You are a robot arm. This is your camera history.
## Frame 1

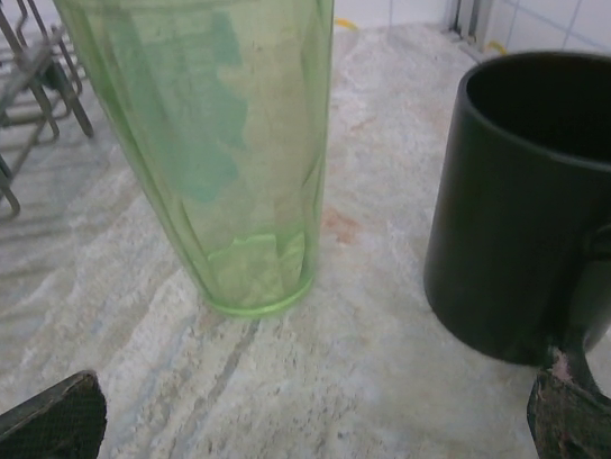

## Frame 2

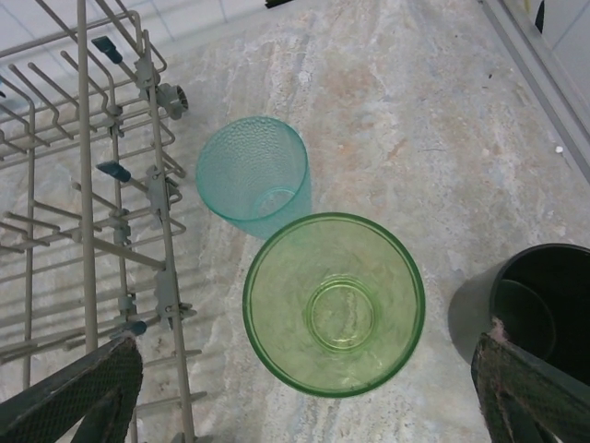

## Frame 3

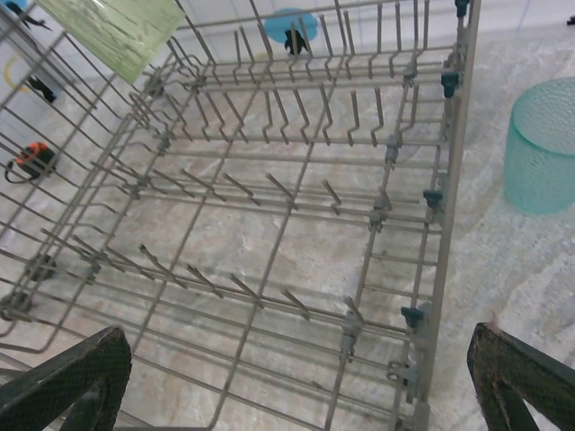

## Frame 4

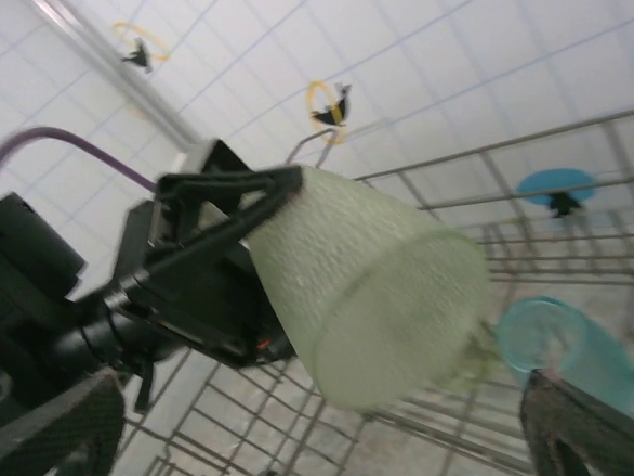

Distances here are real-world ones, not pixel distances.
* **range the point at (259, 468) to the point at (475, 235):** 43.6 centimetres
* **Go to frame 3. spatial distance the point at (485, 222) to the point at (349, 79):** 26.3 centimetres
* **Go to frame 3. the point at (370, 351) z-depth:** 29.8 centimetres
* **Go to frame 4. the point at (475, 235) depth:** 61.3 centimetres
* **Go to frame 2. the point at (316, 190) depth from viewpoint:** 33.2 centimetres
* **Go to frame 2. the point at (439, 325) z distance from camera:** 28.1 centimetres
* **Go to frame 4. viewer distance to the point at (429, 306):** 18.8 centimetres
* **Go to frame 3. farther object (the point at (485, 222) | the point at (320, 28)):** the point at (320, 28)
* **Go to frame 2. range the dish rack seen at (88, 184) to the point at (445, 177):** 27.3 centimetres
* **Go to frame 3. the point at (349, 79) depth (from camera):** 47.4 centimetres
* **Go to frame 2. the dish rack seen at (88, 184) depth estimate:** 17.9 centimetres
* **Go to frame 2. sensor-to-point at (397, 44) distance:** 36.8 centimetres
